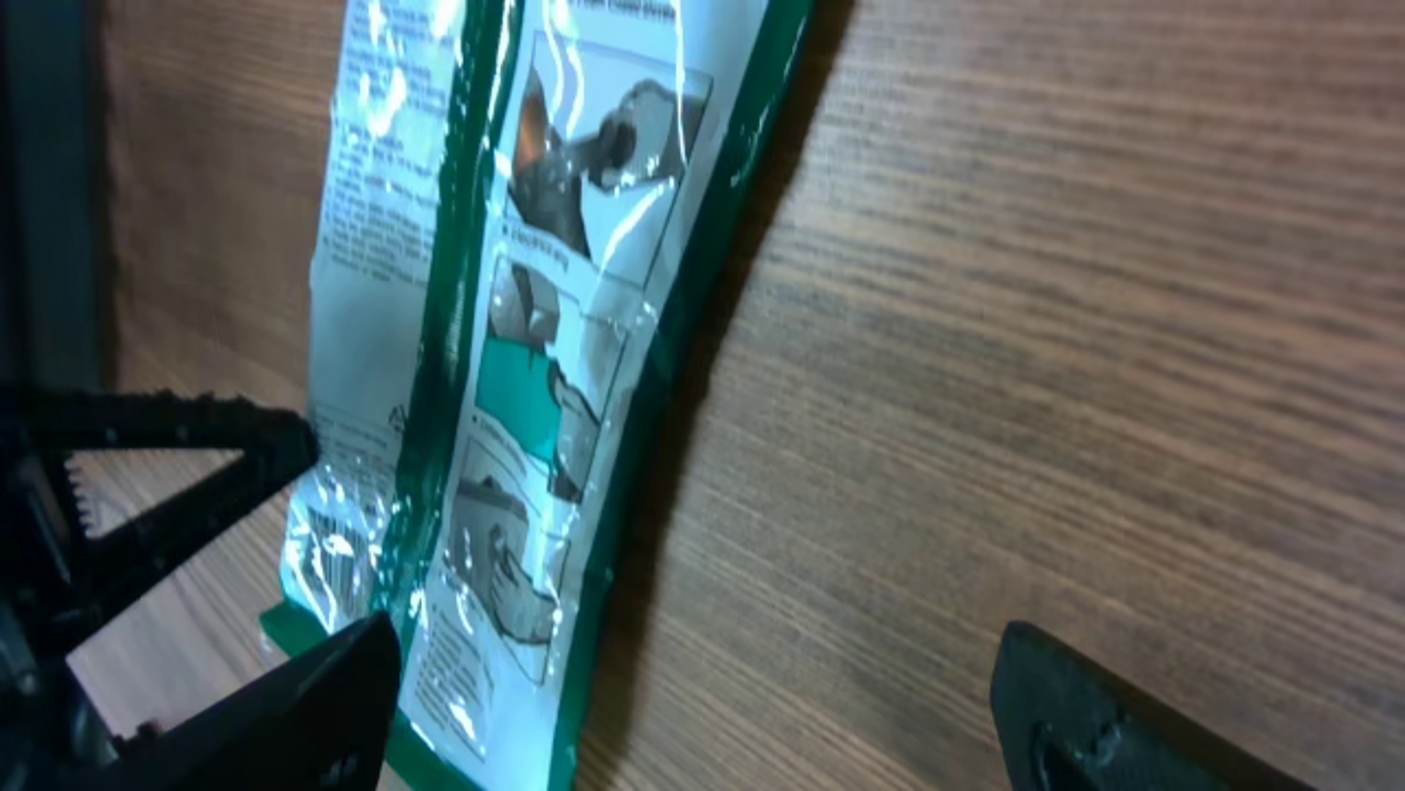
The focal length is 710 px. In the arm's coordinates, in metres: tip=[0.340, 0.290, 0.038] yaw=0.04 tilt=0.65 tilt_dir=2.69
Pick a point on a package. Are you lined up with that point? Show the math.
Package: at (554, 121)
Spot straight below the gripper: (838, 551)
Gap right in the image ≈ -0.058 m
Gap up in the image ≈ 0.082 m
Image right, in the arm's axes = (cos(yaw), sin(yaw)) = (cos(0.04), sin(0.04)) = (0.999, 0.040)
Image up, in the arm's axes = (-sin(yaw), cos(yaw)) = (-0.040, 0.999)
Move = gap right × image right + gap up × image up = -0.058 × (0.999, 0.040) + 0.082 × (-0.040, 0.999) = (-0.061, 0.080) m
Target = tip + move = (0.340, 0.290) + (-0.061, 0.080) = (0.279, 0.370) m
Distance to move = √((-0.061)² + 0.080²) = 0.101 m
Lined up (within 0.02 m)? 0.101 ≥ 0.02, so no
